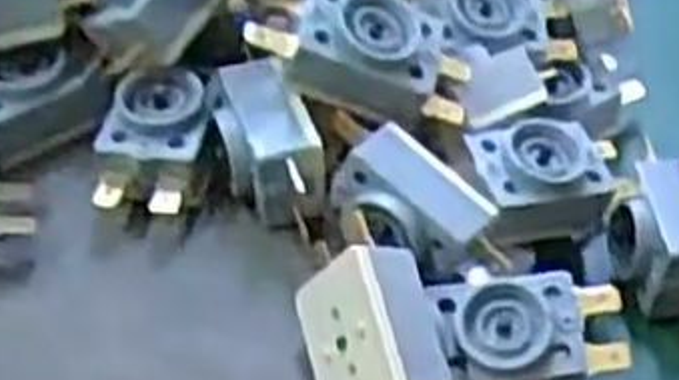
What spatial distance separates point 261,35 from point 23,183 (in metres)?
0.077

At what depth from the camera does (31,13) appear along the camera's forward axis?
1.174 ft

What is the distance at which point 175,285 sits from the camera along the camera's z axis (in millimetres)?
338

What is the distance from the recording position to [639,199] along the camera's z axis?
1.205 ft

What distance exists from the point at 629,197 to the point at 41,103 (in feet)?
0.534

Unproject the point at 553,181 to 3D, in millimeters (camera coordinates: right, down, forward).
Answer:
(57, -2, 350)

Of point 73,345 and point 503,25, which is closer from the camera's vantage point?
point 73,345

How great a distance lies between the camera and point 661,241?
360 millimetres

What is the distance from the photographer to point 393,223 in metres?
0.330

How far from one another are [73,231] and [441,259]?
0.096 m

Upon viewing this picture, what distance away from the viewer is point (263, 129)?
0.336m

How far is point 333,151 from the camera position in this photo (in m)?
0.349

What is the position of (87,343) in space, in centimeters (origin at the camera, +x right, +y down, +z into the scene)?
(-6.1, 3.7, 32.9)

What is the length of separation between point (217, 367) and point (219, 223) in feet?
0.147

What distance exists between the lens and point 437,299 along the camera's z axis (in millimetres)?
320

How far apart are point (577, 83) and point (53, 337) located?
17.6 cm

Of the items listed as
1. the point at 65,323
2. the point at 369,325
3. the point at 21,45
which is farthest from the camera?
the point at 21,45

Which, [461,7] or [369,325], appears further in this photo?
[461,7]

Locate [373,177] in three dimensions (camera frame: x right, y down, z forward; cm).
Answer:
(0.8, -0.3, 33.0)

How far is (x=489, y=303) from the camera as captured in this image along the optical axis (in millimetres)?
319

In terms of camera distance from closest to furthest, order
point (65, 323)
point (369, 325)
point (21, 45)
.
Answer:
1. point (369, 325)
2. point (65, 323)
3. point (21, 45)

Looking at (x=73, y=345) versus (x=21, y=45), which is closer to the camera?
(x=73, y=345)

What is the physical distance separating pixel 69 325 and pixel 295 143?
71mm
